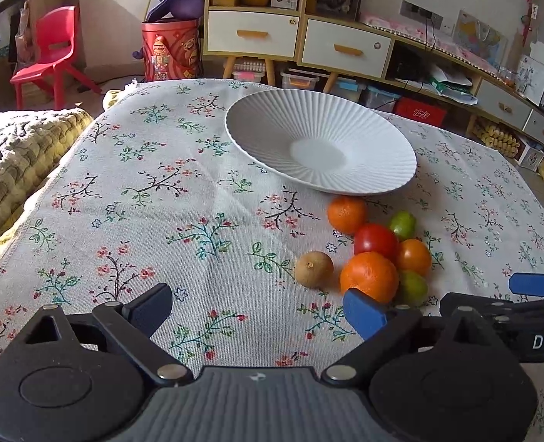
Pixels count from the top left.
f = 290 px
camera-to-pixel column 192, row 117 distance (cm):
34.5
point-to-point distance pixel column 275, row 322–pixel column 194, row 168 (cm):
17.2
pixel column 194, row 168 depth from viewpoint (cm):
27.5
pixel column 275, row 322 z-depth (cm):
18.0
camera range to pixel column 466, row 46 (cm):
109.4
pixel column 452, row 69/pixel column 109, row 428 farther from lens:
pixel column 452, row 69
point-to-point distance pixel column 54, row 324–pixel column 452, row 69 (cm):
162.1
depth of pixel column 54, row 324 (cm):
6.9
